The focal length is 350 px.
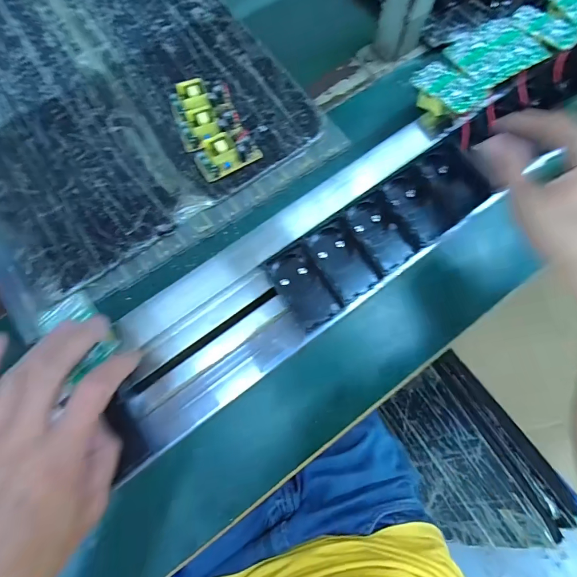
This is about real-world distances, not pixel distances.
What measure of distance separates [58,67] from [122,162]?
0.158 meters

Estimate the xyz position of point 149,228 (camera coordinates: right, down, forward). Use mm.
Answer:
(-145, -63, 364)

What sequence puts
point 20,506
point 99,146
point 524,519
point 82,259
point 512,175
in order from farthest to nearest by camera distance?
point 524,519
point 99,146
point 82,259
point 512,175
point 20,506

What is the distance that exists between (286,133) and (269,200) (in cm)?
8.0

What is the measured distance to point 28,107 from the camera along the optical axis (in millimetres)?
401

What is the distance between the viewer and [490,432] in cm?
73.7

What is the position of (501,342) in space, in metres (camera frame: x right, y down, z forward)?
(0.283, 0.071, 0.464)

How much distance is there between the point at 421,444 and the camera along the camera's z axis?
0.863 metres

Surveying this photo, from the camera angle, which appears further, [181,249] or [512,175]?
[181,249]

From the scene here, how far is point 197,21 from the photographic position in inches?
17.09

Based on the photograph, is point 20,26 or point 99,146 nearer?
point 99,146

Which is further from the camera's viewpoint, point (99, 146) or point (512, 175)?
point (99, 146)

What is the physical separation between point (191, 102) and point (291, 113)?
0.365 feet

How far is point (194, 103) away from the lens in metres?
0.379

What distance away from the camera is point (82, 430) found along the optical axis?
21.1cm

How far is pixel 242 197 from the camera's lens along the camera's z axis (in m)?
0.378

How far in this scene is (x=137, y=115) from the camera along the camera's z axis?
39.7cm

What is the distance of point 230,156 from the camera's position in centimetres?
36.7

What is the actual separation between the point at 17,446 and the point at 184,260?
0.714 feet

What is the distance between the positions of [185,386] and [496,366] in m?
0.415

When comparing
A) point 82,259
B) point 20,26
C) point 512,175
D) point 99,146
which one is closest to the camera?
point 512,175

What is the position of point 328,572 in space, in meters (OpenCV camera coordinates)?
(0.041, 0.288, 0.354)

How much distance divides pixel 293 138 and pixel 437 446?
30.85 inches
